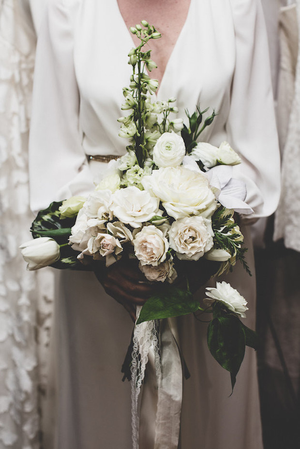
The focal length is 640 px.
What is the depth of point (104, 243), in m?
1.003
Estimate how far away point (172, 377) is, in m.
1.082
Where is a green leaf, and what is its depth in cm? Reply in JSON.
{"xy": [226, 342], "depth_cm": 101.7}
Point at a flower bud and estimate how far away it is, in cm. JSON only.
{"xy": [40, 252], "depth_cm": 108.0}
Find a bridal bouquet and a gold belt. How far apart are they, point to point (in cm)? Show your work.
Bridal bouquet: at (157, 212), depth ≈ 101.5 cm
Gold belt: at (102, 158), depth ≈ 134.0 cm
Gap across the image ≈ 16.4 cm
Depth gap = 134.0 − 101.5 = 32.5 cm
Distance = √(gap across the image² + depth gap²) = √(16.4² + 32.5²) = 36.4 cm
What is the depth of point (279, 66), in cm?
176.0
